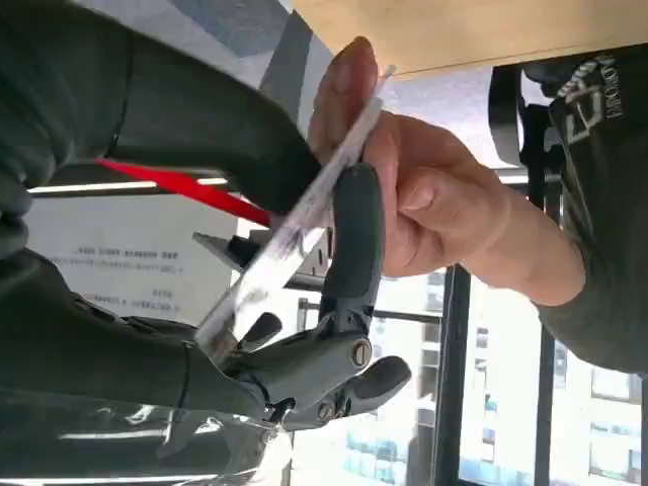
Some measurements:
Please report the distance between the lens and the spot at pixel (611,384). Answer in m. 2.688
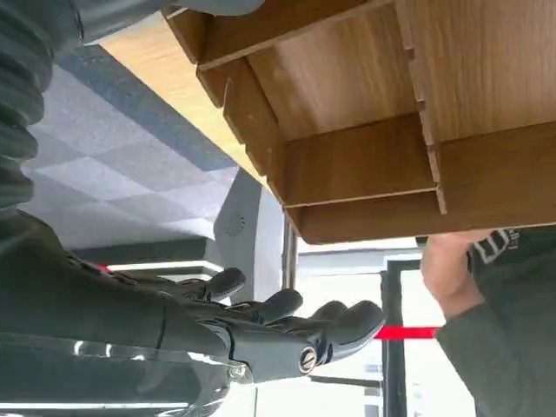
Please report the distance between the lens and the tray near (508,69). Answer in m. 0.194
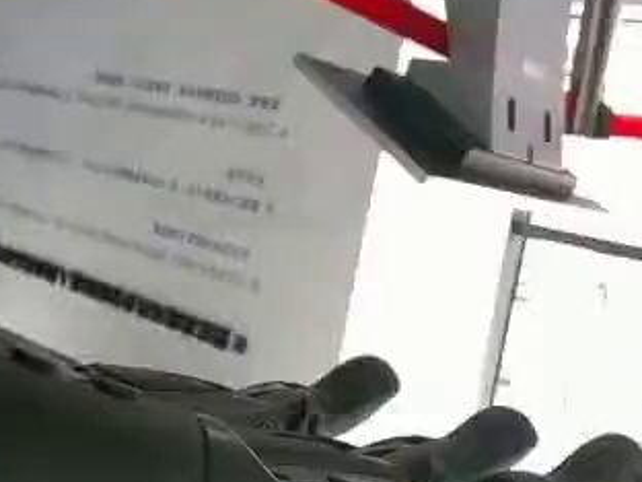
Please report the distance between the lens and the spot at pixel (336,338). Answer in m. 2.965
